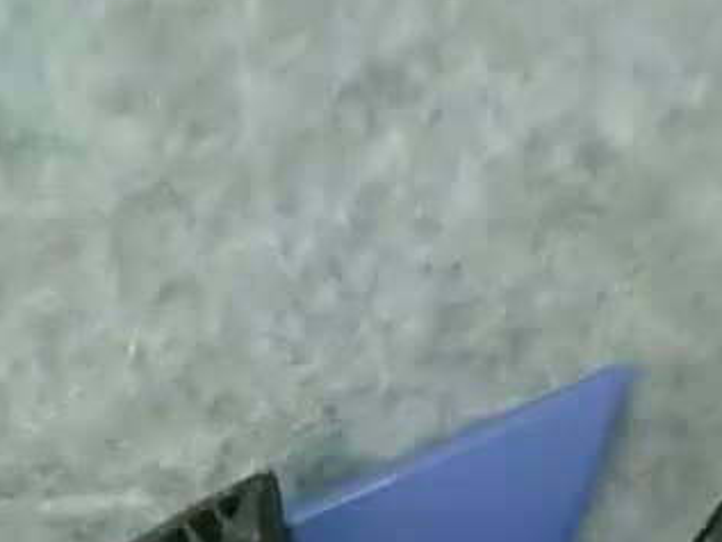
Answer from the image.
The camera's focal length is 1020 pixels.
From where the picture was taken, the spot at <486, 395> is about 0.133 meters away.
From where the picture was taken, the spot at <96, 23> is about 0.135 meters away.
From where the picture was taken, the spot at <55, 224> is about 0.131 meters away.
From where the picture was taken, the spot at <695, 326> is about 0.137 meters away.
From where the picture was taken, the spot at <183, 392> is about 0.129 meters away.
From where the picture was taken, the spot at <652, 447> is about 0.134 meters away.
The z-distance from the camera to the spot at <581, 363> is 0.135 meters.
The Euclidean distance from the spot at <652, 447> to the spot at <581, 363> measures 0.014 meters.
